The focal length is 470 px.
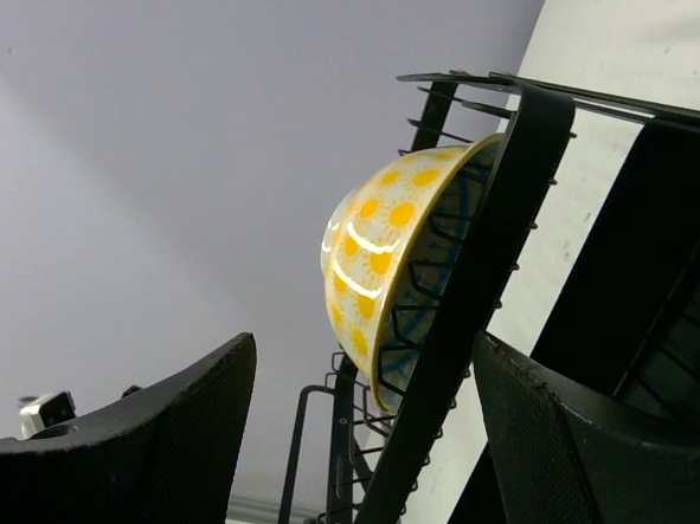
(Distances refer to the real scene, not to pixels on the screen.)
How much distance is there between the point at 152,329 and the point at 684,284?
0.804m

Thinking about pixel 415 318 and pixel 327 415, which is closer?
pixel 415 318

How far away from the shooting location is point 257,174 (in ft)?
2.392

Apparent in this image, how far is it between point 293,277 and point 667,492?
75.2cm

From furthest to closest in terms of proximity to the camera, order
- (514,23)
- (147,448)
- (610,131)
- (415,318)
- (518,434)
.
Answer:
(514,23) > (610,131) > (415,318) > (518,434) > (147,448)

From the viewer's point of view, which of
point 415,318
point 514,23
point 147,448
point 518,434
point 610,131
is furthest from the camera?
point 514,23

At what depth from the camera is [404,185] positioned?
0.533ft

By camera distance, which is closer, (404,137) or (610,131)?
(610,131)

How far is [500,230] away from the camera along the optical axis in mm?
154

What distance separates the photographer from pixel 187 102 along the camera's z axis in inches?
27.24

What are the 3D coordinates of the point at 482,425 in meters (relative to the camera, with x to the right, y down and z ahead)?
(0.137, 0.169, 0.472)

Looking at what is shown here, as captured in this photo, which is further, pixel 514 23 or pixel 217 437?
pixel 514 23

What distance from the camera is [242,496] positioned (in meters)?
0.967

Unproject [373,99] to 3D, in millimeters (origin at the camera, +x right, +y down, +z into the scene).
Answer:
(35, -239, 690)

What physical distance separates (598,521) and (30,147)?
2.813 ft

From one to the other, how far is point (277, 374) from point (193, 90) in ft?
1.637

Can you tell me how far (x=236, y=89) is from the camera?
26.98 inches

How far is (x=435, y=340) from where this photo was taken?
17.1 centimetres

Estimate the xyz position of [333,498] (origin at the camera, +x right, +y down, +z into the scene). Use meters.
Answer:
(-0.011, 0.151, 0.294)

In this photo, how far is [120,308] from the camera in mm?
809

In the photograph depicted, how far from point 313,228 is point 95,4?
429mm

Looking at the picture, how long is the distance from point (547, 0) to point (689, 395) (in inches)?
22.03

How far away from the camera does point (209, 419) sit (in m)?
0.101
